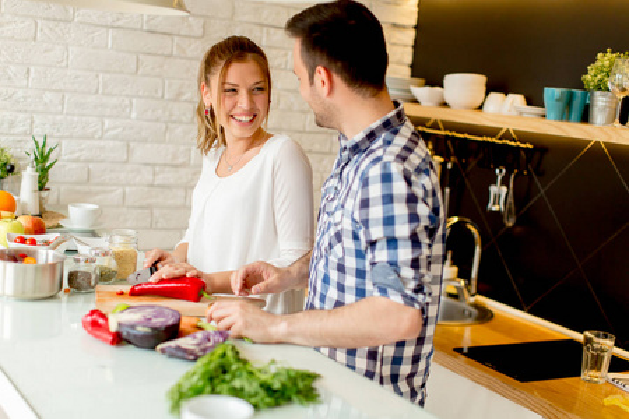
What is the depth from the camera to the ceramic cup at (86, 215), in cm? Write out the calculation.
Opposite edges: (68, 214), (100, 214)
Physical span across the line of sight: about 11.9 cm
Apparent span = 100 - 68 = 32 px
Focal length: about 760 px
Depth = focal length * physical span / apparent span = 760 * 11.9 / 32 = 282.6 cm
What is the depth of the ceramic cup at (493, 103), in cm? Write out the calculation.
Opposite edges: (482, 111), (505, 94)
Physical span across the line of sight: about 12.2 cm
Apparent span = sqrt((505 - 482)^2 + (111 - 94)^2) = 29 px
Depth = focal length * physical span / apparent span = 760 * 12.2 / 29 = 319.7 cm
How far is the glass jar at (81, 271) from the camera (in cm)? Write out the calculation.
Opposite edges: (83, 255), (83, 292)
Physical span across the line of sight: about 9.1 cm
Apparent span = 292 - 255 = 37 px
Depth = focal length * physical span / apparent span = 760 * 9.1 / 37 = 186.9 cm
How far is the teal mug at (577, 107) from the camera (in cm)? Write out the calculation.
Opposite edges: (580, 89), (575, 122)
Physical span across the line of sight: about 12.7 cm
Apparent span = sqrt((580 - 575)^2 + (122 - 89)^2) = 33 px
Depth = focal length * physical span / apparent span = 760 * 12.7 / 33 = 292.5 cm
